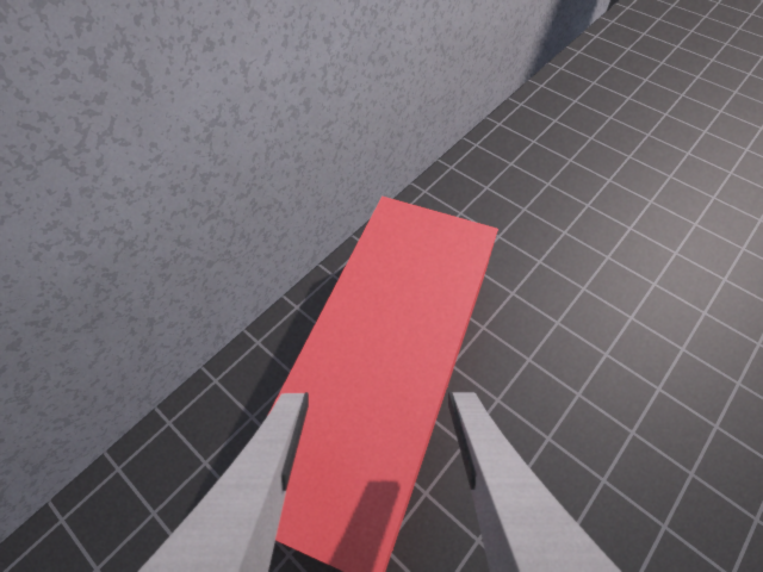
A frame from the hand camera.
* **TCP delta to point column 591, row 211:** right: 5 inches, then up: 2 inches, then forward: 5 inches
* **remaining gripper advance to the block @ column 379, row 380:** 1 inch
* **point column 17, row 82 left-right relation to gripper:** left
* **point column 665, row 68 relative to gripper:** right: 8 inches, then up: 5 inches, then forward: 9 inches
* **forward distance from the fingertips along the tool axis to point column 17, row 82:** 6 inches
